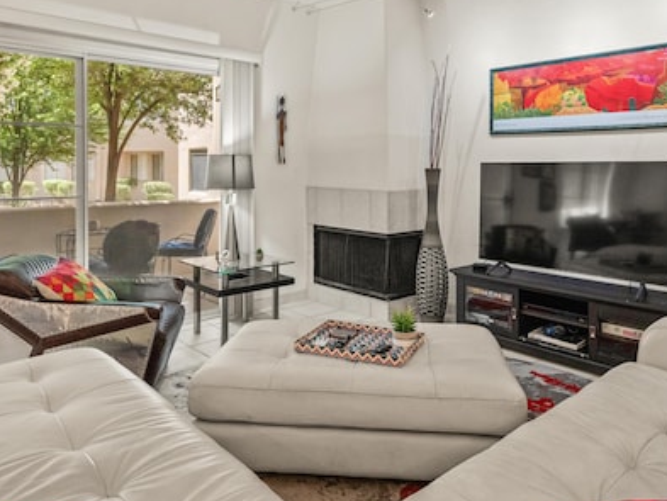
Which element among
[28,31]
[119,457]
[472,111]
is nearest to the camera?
[119,457]

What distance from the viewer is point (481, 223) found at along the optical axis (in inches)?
163

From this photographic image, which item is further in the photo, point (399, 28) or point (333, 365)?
point (399, 28)

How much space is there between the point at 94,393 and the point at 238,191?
9.95 feet

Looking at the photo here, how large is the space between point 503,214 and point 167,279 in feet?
7.50

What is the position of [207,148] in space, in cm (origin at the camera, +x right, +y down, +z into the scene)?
(-103, -84, 479)

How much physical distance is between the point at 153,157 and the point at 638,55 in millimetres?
3333

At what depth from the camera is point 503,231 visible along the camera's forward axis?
13.1 feet

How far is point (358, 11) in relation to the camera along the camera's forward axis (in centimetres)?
466

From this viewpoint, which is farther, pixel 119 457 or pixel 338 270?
pixel 338 270

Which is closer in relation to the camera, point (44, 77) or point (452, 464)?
point (452, 464)

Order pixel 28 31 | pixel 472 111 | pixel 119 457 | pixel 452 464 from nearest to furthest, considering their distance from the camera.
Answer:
pixel 119 457
pixel 452 464
pixel 28 31
pixel 472 111

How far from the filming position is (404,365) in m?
2.24

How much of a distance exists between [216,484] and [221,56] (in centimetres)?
387

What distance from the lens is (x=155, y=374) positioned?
305 centimetres

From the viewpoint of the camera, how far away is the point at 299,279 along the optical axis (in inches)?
207

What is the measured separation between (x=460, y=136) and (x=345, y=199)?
1.07 m

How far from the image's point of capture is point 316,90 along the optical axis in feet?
16.7

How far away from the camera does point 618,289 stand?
3417 mm

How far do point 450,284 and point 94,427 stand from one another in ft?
11.6

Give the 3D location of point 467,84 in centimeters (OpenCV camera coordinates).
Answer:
(101, -125, 435)

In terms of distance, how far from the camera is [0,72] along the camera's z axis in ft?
11.8

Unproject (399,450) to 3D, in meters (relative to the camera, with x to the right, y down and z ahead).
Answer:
(0.23, 0.70, 2.07)
